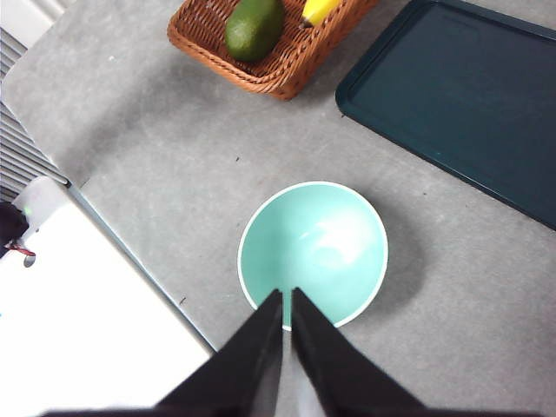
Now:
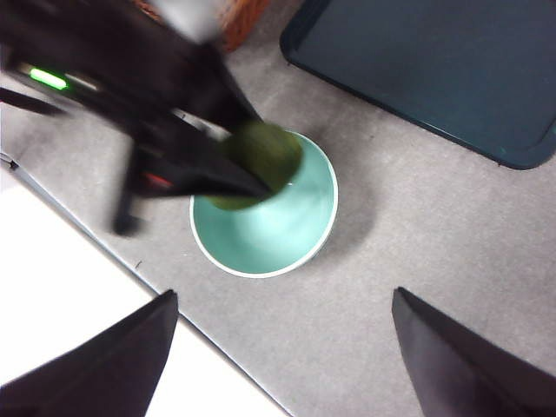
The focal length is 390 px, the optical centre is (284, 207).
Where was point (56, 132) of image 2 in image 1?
[118, 165]
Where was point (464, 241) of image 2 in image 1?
[519, 313]
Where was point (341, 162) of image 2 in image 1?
[391, 217]
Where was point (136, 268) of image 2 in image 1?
[180, 304]
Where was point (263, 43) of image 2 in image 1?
[319, 94]
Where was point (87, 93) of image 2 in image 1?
moved
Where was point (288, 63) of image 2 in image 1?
[343, 115]
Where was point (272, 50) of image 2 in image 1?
[327, 101]
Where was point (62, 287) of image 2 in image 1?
[109, 316]
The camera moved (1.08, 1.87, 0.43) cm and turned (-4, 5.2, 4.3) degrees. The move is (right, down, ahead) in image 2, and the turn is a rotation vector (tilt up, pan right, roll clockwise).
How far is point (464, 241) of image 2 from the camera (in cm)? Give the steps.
Same point in image 1: (519, 313)
Lens distortion: small
Without the rotation = (519, 313) rotated by (4, -5.2, -4.3) degrees = (476, 264)
Parallax in y = 264 - 241 = 23 px
Pixels from centre = 264 - 207 = 57 px
Depth = (focal length * move down - pixels from centre * move ahead) / parallax = (390 * 1.87 - 57 * 0.43) / 23 = (729.3 - 24.51) / 23 = 704.79 / 23 = 30.6 cm
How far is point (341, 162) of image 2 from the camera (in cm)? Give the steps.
Same point in image 1: (391, 217)
Lens distortion: small
Without the rotation = (391, 217) rotated by (4, -5.2, -4.3) degrees = (353, 183)
Parallax in y = 183 - 162 = 21 px
Pixels from centre = 183 - 207 = -24 px
Depth = (focal length * move down - pixels from centre * move ahead) / parallax = (390 * 1.87 - (-24) * 0.43) / 21 = (729.3 - (-10.32)) / 21 = 739.62 / 21 = 35.2 cm
